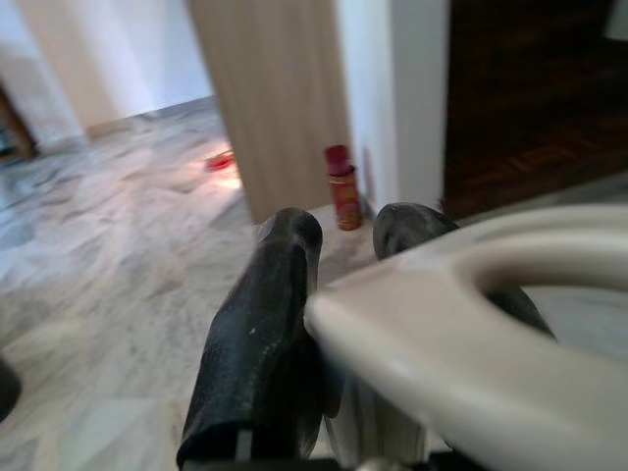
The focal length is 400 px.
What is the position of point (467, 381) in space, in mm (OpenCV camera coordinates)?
(30, 29, 77)

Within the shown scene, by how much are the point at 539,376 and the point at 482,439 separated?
1.6 cm

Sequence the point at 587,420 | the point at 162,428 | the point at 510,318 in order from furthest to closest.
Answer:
the point at 162,428 → the point at 510,318 → the point at 587,420

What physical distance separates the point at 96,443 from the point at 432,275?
1.106m

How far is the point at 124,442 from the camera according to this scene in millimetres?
921

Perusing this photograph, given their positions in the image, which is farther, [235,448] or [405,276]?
[405,276]

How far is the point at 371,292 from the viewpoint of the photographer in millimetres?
100

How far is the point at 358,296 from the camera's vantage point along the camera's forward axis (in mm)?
100

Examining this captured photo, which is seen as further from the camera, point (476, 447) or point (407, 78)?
point (407, 78)

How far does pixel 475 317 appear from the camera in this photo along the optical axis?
0.087 meters

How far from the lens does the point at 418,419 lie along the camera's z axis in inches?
3.46

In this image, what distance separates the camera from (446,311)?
89 mm

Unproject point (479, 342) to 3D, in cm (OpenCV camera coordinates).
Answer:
(3.4, 2.3, 8.2)

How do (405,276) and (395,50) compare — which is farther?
(395,50)

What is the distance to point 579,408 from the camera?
2.65 inches

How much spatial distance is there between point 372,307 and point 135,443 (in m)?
1.040

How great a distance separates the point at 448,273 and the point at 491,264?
0.051ft

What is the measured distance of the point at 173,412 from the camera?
96.1cm

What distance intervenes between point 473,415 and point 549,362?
0.70 inches

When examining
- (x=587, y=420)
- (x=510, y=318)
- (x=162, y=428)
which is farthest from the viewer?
(x=162, y=428)

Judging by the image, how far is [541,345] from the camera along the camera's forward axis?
0.265 feet

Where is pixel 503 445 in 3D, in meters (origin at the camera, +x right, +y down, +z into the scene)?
(0.034, 0.039, 0.071)
